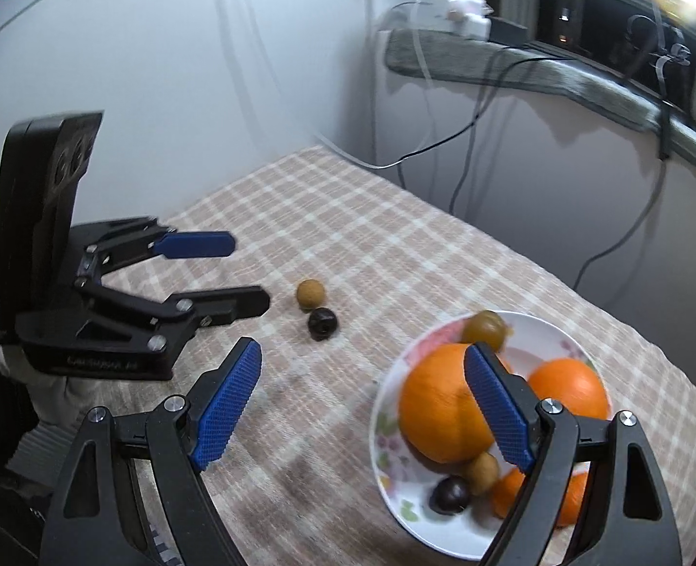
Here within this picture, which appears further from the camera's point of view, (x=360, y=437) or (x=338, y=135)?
(x=338, y=135)

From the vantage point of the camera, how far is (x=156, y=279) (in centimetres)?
29.2

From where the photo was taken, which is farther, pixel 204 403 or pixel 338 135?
pixel 338 135

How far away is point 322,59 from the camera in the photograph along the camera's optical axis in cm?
38.5

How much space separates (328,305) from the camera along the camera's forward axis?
264mm

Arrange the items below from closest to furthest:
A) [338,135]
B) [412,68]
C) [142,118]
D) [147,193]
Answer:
1. [142,118]
2. [147,193]
3. [412,68]
4. [338,135]

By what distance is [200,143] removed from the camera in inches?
13.78

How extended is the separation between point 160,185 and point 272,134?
0.629 feet

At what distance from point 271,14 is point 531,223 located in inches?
19.85

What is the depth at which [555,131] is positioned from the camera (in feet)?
0.94

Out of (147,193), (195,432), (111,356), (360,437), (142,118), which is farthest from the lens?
(147,193)

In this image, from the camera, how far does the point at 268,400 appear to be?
20.9 centimetres

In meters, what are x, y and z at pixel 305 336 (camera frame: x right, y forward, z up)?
(-0.036, 0.246, -0.044)

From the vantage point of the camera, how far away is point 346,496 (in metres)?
0.16

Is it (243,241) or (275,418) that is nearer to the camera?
(275,418)

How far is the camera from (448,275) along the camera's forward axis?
0.28 m

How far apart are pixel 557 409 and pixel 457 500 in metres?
0.10

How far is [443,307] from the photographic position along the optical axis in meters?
0.25

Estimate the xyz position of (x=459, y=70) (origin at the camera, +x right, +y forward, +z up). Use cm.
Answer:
(15.9, 33.1, 30.5)

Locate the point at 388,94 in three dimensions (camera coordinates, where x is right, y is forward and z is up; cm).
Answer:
(7.2, 46.8, 34.3)

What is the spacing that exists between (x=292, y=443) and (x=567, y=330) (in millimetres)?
254

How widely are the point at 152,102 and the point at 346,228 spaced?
11.87 inches

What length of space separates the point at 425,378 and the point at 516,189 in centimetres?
37.6
